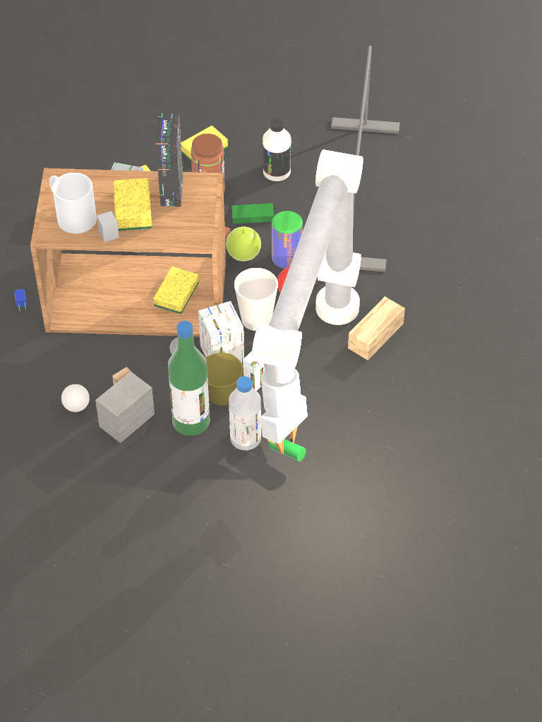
How much distance separates the camera from the can @ column 285, row 237? In m, please. Round it.
Answer: It's about 3.4 m away.
What's the range from the camera to the bottle @ column 276, row 151? In m, please. Round it.
Answer: Depth: 3.6 m.
Which has the larger distance to the camera, the spot at pixel column 449, row 608 or the spot at pixel column 303, row 206?
Answer: the spot at pixel column 303, row 206
Is the box @ column 125, row 407 less than 1.8 m out from the lens? (Y/N)
Answer: N
Kindly provide the distance between the box @ column 125, row 407 and the bottle @ column 276, row 151. In m, please. Round it.
Answer: About 0.8 m, straight-line.
the depth at the spot at pixel column 193, row 371? In m, please. Round it.
Answer: 3.1 m or so.
Give the depth of the spot at pixel column 505, row 600 relative to the camera. In m, please. Round it.
Answer: Around 3.0 m.
